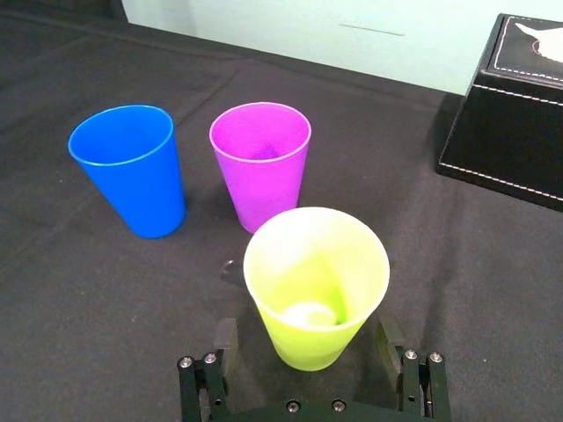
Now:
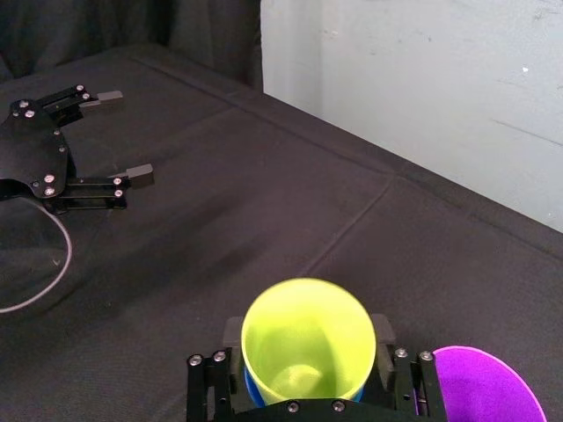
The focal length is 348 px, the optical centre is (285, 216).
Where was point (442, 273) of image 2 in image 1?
hidden
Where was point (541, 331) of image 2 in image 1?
[360, 136]
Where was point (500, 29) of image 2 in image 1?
out of view
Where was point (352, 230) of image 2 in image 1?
[205, 102]
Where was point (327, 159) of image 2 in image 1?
[183, 59]
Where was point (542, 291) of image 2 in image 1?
[363, 112]
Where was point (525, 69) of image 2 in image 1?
out of view
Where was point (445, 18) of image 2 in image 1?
out of view
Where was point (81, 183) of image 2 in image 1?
out of view
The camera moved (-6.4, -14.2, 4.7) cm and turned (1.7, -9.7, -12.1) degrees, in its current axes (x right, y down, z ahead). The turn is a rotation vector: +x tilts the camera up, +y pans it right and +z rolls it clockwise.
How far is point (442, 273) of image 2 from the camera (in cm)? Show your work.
Same point in image 1: hidden, so can't triangulate
Depth ≈ 32.0 cm
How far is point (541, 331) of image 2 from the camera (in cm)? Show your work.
Same point in image 1: (360, 136)
Lens distortion: small
Corrected for the turn = (360, 136) rotated by (-1.7, 9.7, 12.1) degrees = (439, 167)
Parallax in y = 167 - 331 = -164 px
Pixels from centre = 167 - 216 = -49 px
Depth = (focal length * move down - pixels from centre * move ahead) / parallax = (348 * (-14.2) - (-49) * 4.7) / (-164) = (-4941.6 - (-230.3)) / (-164) = -4711.3 / (-164) = 28.7 cm
